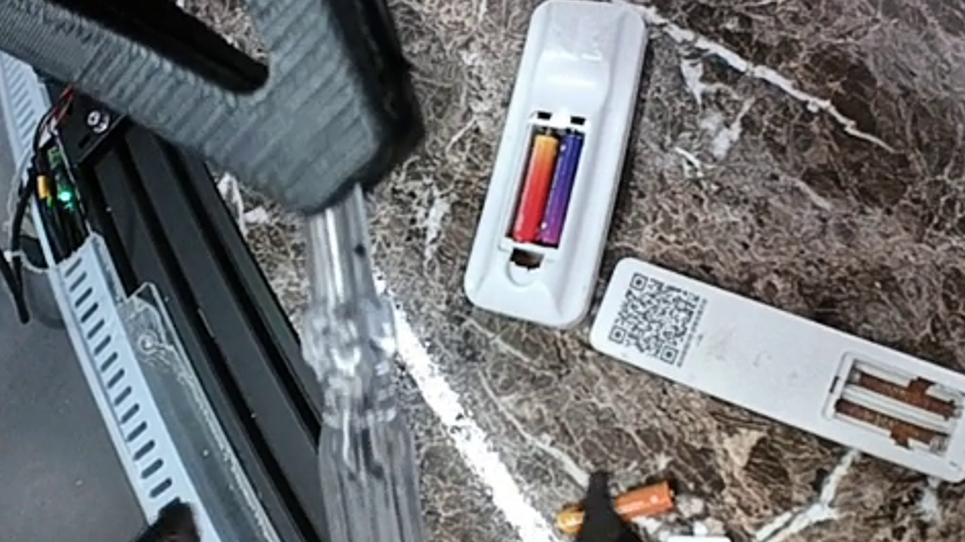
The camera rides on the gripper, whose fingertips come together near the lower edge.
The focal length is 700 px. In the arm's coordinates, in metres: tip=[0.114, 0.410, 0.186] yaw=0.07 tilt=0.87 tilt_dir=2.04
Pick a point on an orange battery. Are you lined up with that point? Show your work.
Orange battery: pixel (536, 185)
Going straight down, the gripper lands at: (386, 536)
Gap right in the image ≈ -0.008 m (as if seen from straight overhead; perspective puts the point's pixel right of the landing spot)
Gap up in the image ≈ 0.103 m
Image right, in the arm's axes = (cos(yaw), sin(yaw)) = (cos(0.07), sin(0.07)) = (0.998, 0.070)
Image up, in the arm's axes = (-sin(yaw), cos(yaw)) = (-0.070, 0.998)
Move = gap right × image right + gap up × image up = -0.008 × (0.998, 0.070) + 0.103 × (-0.070, 0.998) = (-0.015, 0.102) m
New position = tip + move = (0.114, 0.410) + (-0.015, 0.102) = (0.099, 0.512) m
Length of the move = √((-0.015)² + 0.102²) = 0.103 m
Lined up (within 0.02 m)? 0.103 ≥ 0.02, so no
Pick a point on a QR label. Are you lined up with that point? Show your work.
QR label: pixel (659, 313)
Going straight down, the gripper lands at: (386, 536)
Gap right in the image ≈ 0.034 m
Gap up in the image ≈ 0.050 m
Image right, in the arm's axes = (cos(yaw), sin(yaw)) = (cos(0.07), sin(0.07)) = (0.998, 0.070)
Image up, in the arm's axes = (-sin(yaw), cos(yaw)) = (-0.070, 0.998)
Move = gap right × image right + gap up × image up = 0.034 × (0.998, 0.070) + 0.050 × (-0.070, 0.998) = (0.030, 0.052) m
New position = tip + move = (0.114, 0.410) + (0.030, 0.052) = (0.144, 0.462) m
Length of the move = √(0.030² + 0.052²) = 0.060 m
Lined up (within 0.02 m)? 0.060 ≥ 0.02, so no
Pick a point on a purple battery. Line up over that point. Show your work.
Purple battery: pixel (569, 158)
Going straight down, the gripper lands at: (386, 536)
Gap right in the image ≈ 0.006 m
Gap up in the image ≈ 0.112 m
Image right, in the arm's axes = (cos(yaw), sin(yaw)) = (cos(0.07), sin(0.07)) = (0.998, 0.070)
Image up, in the arm's axes = (-sin(yaw), cos(yaw)) = (-0.070, 0.998)
Move = gap right × image right + gap up × image up = 0.006 × (0.998, 0.070) + 0.112 × (-0.070, 0.998) = (-0.002, 0.112) m
New position = tip + move = (0.114, 0.410) + (-0.002, 0.112) = (0.112, 0.522) m
Length of the move = √((-0.002)² + 0.112²) = 0.112 m
Lined up before moving (within 0.02 m)? 0.112 ≥ 0.02, so no
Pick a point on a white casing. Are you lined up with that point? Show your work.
White casing: pixel (581, 58)
Going straight down, the gripper lands at: (386, 536)
Gap right in the image ≈ 0.016 m
Gap up in the image ≈ 0.151 m
Image right, in the arm's axes = (cos(yaw), sin(yaw)) = (cos(0.07), sin(0.07)) = (0.998, 0.070)
Image up, in the arm's axes = (-sin(yaw), cos(yaw)) = (-0.070, 0.998)
Move = gap right × image right + gap up × image up = 0.016 × (0.998, 0.070) + 0.151 × (-0.070, 0.998) = (0.005, 0.152) m
New position = tip + move = (0.114, 0.410) + (0.005, 0.152) = (0.119, 0.562) m
Length of the move = √(0.005² + 0.152²) = 0.152 m
Lined up (within 0.02 m)? 0.152 ≥ 0.02, so no
